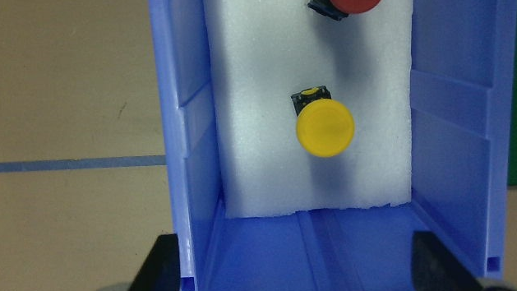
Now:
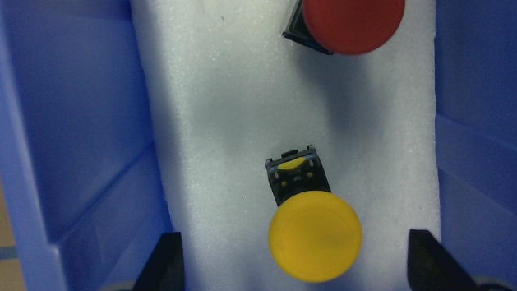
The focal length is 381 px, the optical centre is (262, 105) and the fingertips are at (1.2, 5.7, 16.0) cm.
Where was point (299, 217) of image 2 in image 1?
[316, 113]
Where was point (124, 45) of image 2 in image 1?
[198, 8]
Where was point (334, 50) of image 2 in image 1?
[344, 12]
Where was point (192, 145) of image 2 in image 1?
[238, 83]
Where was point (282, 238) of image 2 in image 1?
[305, 126]
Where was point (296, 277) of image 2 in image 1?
[311, 153]
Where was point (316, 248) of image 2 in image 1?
[325, 134]
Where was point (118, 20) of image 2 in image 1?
out of view
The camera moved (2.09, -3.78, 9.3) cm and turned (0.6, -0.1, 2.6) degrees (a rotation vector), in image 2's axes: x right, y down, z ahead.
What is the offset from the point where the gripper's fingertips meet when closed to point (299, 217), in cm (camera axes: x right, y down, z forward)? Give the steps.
Same point in image 1: (316, 113)
Lens distortion: small
Corrected for the turn = (316, 113) rotated by (-0.6, 0.1, -2.6) degrees = (317, 115)
Shift in y = 115 − 217 = -102 px
Pixels from centre = 115 − 105 = 10 px
Depth = (focal length × move down − pixels from centre × move ahead) / shift = (381 × (-3.78) − 10 × 9.3) / (-102) = (-1440.18 − 93) / (-102) = -1533.18 / (-102) = 15.0 cm
Right of the camera = (x − centre x) × depth / focal length = (299 − 262) × 15.0 / 381 = 1.5 cm
Down from the camera = (y − centre y) × depth / focal length = (217 − 105) × 15.0 / 381 = 4.4 cm
From the fingertips = (right, down, depth) − fingertips = (1.5, 4.4, 15.0) − (1.2, 5.7, 16.0) = (0.3, -1.3, -1.0) cm
Would the fingertips close on that exact spot? maybe
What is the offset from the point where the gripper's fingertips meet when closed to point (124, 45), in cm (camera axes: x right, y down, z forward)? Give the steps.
Same point in image 1: (198, 8)
Lens distortion: small
Corrected for the turn = (198, 8) rotated by (-0.6, 0.1, -2.6) degrees = (195, 15)
Shift in x = 195 − 124 = 71 px
Pixels from centre = 195 − 262 = -67 px
Depth = (focal length × move right − pixels from centre × move ahead) / shift = (381 × 2.09 − (-67) × 9.3) / 71 = (796.29 − (-623.1)) / 71 = 1419.39 / 71 = 20.0 cm
Right of the camera = (x − centre x) × depth / focal length = (124 − 262) × 20.0 / 381 = -7.2 cm
Down from the camera = (y − centre y) × depth / focal length = (45 − 105) × 20.0 / 381 = -3.1 cm
From the fingertips = (right, down, depth) − fingertips = (-7.2, -3.1, 20.0) − (1.2, 5.7, 16.0) = (-8.4, -8.8, 4.0) cm
Would the fingertips close on that exact spot? no
